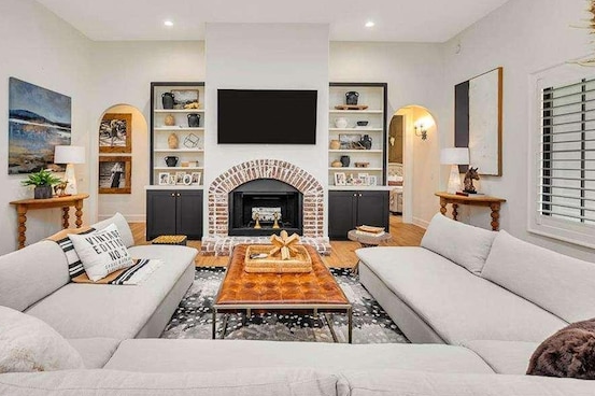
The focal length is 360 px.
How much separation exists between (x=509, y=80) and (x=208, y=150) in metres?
3.97

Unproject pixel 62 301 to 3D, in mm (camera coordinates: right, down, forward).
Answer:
(-1335, 589, 2012)

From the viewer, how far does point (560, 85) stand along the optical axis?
12.0ft

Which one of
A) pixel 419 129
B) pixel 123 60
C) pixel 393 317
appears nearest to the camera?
pixel 393 317

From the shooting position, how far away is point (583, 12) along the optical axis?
11.1 ft

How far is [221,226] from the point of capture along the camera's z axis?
5.15 metres

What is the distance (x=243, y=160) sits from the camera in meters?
5.15

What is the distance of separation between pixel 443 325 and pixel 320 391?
1.35 metres

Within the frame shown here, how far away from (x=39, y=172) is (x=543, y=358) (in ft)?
16.9

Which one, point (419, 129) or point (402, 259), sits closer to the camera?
point (402, 259)

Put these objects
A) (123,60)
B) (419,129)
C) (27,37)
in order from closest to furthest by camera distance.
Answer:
1. (27,37)
2. (123,60)
3. (419,129)

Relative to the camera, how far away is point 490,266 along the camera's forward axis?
2584mm

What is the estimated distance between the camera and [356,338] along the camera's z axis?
8.29 ft

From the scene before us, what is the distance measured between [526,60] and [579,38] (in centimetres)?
68

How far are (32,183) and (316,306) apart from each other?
152 inches

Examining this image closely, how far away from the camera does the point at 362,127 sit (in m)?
6.04

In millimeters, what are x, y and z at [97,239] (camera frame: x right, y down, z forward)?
(-1448, 298, 2557)

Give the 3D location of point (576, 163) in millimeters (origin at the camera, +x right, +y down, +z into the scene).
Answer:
(2640, -335, 3506)

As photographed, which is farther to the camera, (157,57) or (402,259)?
(157,57)

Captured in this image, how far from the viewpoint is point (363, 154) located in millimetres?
6256

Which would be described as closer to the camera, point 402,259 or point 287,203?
point 402,259

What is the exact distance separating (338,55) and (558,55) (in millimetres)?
3142

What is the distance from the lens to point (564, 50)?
3.58 metres
